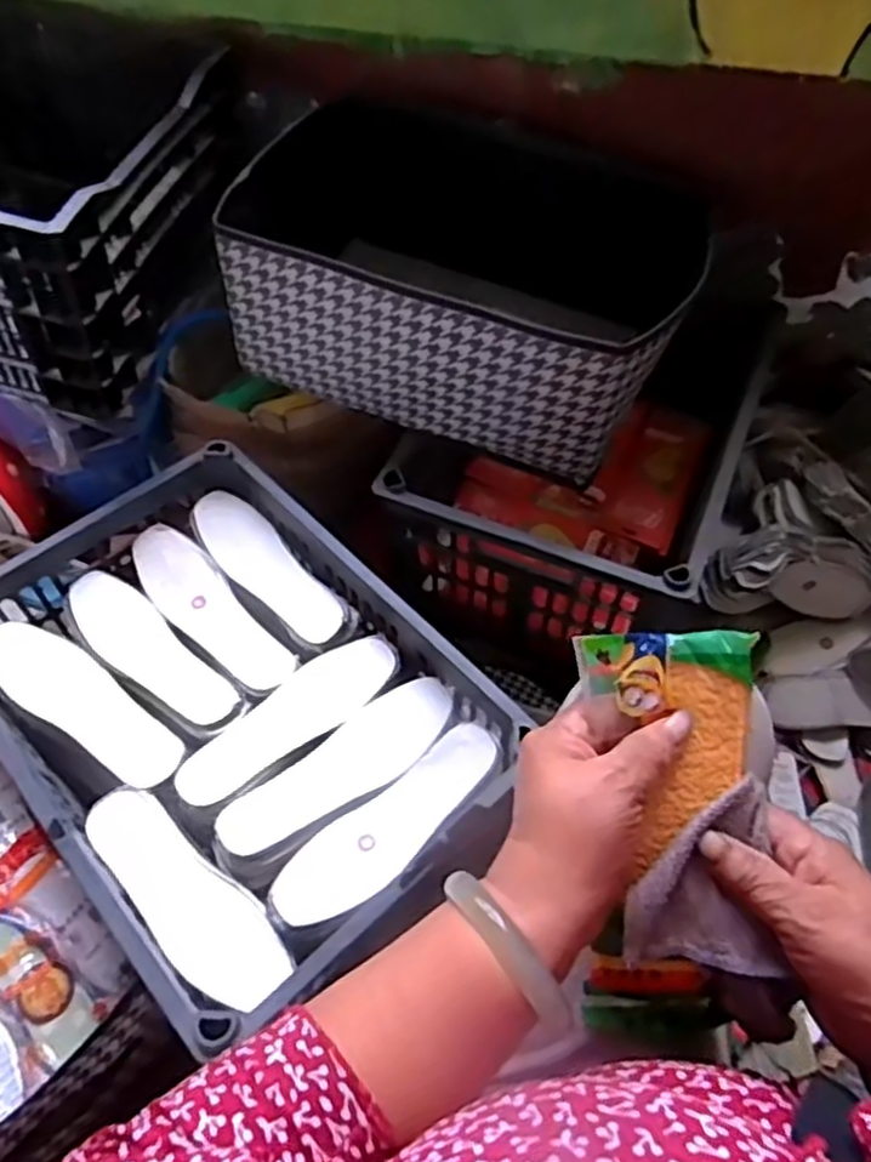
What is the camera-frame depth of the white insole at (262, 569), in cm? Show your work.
Edge pixels: (201, 499), (334, 640)
True size across the line of sight ≈ 20.0 cm
Size in pixels = √((334 − 201)² + (640 − 499)²) = 194 px
Focal length ≈ 810 px
Depth = focal length × true size / size in pixels = 810 × 20.0 / 194 = 83.5 cm
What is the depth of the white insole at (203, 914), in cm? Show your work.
Edge pixels: (95, 803), (272, 993)
True size across the line of sight ≈ 20.9 cm
Size in pixels = √((272 − 95)² + (993 − 803)²) = 260 px
Depth = focal length × true size / size in pixels = 810 × 20.9 / 260 = 65.1 cm
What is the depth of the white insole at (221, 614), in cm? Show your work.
Edge pixels: (140, 535), (275, 688)
True size across the line of sight ≈ 20.6 cm
Size in pixels = √((275 − 140)² + (688 − 535)²) = 204 px
Depth = focal length × true size / size in pixels = 810 × 20.6 / 204 = 81.8 cm
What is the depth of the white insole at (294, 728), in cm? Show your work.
Edge pixels: (180, 799), (389, 643)
True size across the line of sight ≈ 23.8 cm
Size in pixels = √((389 − 180)² + (799 − 643)²) = 261 px
Depth = focal length × true size / size in pixels = 810 × 23.8 / 261 = 73.9 cm
